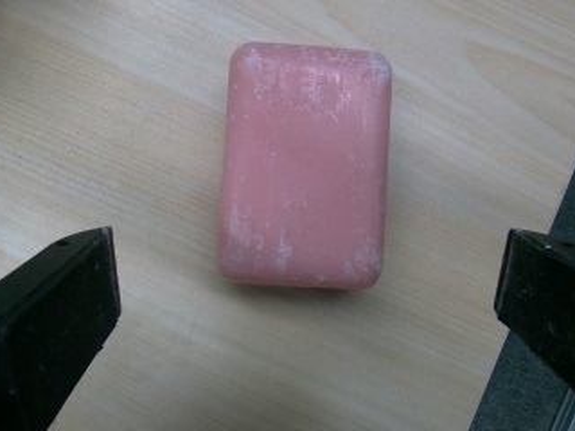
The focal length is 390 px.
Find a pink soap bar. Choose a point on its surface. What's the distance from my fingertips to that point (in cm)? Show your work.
Where the fingertips would meet: pixel (303, 245), depth ≈ 11.2 cm
Pink soap bar: pixel (302, 205), depth ≈ 11.7 cm
Ahead = object depth - fingertip depth = 11.7 - 11.2 = 0.5 cm
Right of the fingertips ≈ 0.0 cm
Down from the fingertips ≈ -1.2 cm
Straight-line distance = √(ahead² + right² + down²) = √(0.5² + 0.0² + (-1.2)²) = 1.3 cm
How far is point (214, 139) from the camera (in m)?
0.148
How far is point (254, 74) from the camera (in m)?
0.119
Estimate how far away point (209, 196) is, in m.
0.147
